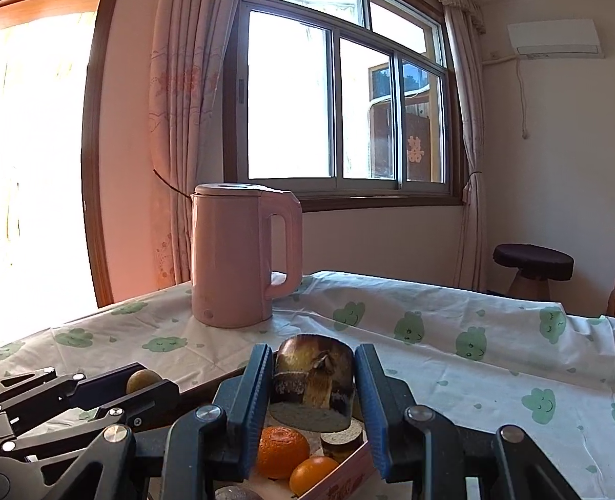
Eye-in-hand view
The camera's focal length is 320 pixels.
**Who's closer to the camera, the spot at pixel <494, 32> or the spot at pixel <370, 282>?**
The spot at pixel <370, 282>.

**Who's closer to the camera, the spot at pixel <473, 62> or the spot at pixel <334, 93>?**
The spot at pixel <334, 93>.

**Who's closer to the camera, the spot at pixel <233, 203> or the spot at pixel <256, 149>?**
The spot at pixel <233, 203>.

